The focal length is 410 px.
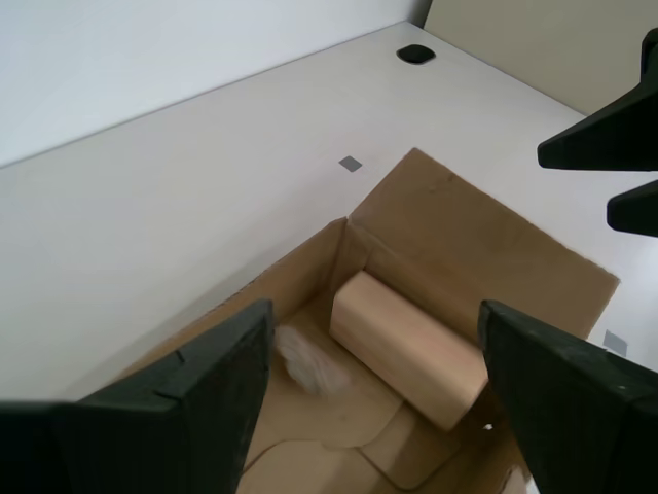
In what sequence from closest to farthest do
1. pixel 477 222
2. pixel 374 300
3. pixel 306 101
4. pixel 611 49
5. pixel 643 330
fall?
pixel 477 222 < pixel 374 300 < pixel 643 330 < pixel 306 101 < pixel 611 49

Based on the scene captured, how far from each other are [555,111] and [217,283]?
701mm

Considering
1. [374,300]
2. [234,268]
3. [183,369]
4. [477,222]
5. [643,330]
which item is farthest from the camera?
[643,330]

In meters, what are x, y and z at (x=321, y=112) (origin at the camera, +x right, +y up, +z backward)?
(-0.020, 0.202, -0.594)

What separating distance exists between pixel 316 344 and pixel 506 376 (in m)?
0.281

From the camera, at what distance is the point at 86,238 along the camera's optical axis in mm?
387

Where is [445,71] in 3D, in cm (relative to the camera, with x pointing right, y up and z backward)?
(21.0, 33.7, -75.7)

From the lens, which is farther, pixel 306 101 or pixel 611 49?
pixel 611 49

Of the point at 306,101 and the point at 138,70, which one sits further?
the point at 306,101

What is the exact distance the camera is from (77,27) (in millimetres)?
399

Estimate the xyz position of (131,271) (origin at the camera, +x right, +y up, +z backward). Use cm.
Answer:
(-19.0, -2.0, -37.5)

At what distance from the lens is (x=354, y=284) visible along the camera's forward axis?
1.086ft

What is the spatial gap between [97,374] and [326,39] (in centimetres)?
63.7

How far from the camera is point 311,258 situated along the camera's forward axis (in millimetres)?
326

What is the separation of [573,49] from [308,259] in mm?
709

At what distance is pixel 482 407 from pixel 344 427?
0.124 meters

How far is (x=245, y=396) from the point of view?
8.3 centimetres

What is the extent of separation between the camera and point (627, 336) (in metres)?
0.447

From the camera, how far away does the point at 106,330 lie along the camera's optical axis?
33.7cm

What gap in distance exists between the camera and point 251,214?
1.465 feet

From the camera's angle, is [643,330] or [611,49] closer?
[643,330]

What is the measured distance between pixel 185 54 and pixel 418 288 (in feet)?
1.391

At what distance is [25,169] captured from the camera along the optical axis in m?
0.424
